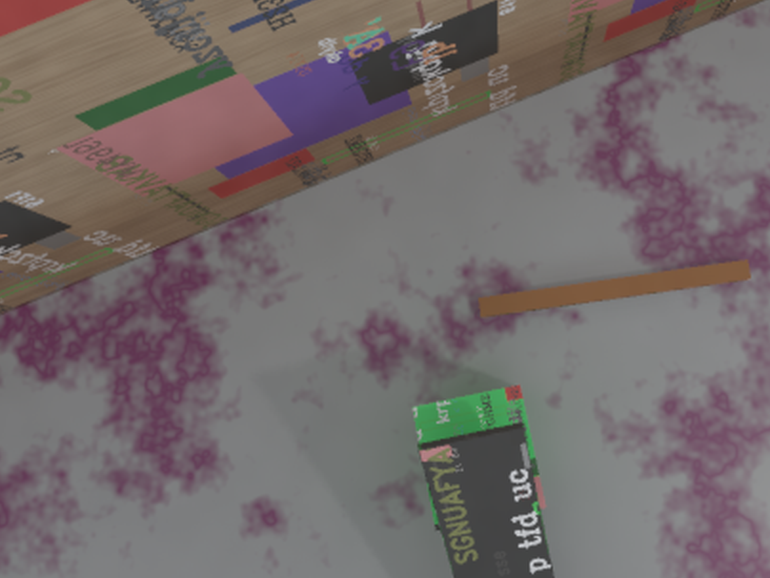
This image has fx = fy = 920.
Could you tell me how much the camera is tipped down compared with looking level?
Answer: 80 deg
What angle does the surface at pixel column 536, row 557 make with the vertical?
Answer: 52 deg
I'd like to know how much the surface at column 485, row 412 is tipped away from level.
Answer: 0 deg
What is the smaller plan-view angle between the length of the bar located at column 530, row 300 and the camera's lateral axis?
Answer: 7 deg
